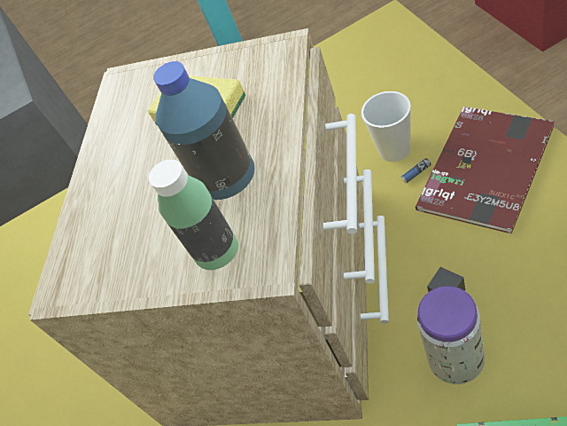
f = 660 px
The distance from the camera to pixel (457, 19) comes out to 101.4 inches.
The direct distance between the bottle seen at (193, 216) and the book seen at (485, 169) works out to 22.8 inches.
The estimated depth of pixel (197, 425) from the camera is 35.5 inches.
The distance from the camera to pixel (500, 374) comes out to 32.6 inches.
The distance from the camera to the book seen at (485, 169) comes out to 39.5 inches.
